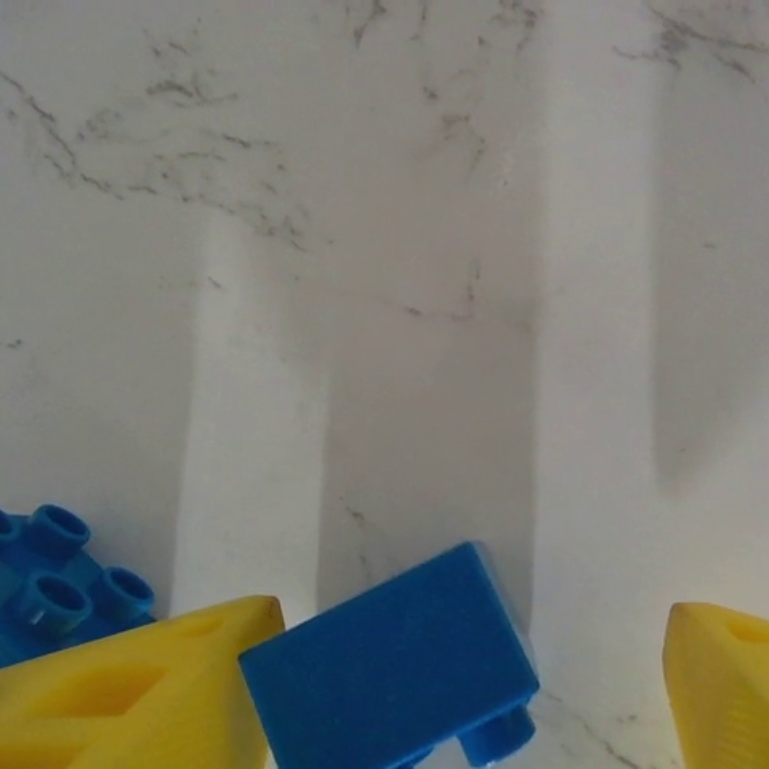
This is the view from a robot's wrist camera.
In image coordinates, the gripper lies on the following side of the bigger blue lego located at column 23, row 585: right.
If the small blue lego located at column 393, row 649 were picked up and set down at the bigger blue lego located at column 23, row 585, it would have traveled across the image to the left.
